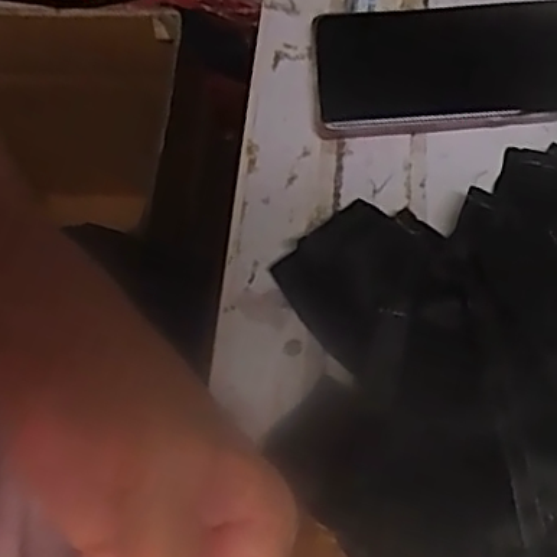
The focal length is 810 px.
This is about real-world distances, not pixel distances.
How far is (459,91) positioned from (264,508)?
25.9 cm

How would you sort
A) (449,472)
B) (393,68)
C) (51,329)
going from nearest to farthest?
(51,329), (449,472), (393,68)

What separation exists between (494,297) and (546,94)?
12.6 cm

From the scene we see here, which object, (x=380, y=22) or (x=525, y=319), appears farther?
(x=380, y=22)

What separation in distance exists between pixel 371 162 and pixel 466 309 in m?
0.107

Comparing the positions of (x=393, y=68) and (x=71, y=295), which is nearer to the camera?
(x=71, y=295)

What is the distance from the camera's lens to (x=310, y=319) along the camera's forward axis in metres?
0.367

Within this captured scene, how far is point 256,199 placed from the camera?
408 mm

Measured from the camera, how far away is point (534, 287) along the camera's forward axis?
341 mm

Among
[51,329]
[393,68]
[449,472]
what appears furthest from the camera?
[393,68]

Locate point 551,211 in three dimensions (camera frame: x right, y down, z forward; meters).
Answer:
(0.129, -0.032, 0.368)

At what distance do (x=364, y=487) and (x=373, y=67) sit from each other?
21.5 cm

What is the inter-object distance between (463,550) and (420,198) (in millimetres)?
169

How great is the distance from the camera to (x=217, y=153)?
122.0 centimetres

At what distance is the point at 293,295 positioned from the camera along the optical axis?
373 millimetres

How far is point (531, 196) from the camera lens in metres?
0.373

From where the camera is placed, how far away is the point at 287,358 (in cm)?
37.7

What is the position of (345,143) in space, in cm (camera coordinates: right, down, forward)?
(3.6, -7.0, 41.2)

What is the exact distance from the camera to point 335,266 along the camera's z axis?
359 mm

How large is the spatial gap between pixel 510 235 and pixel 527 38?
0.423 ft

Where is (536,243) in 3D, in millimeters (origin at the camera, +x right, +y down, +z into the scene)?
(118, -16, 356)

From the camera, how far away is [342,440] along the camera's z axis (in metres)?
0.342

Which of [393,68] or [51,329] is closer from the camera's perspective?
[51,329]
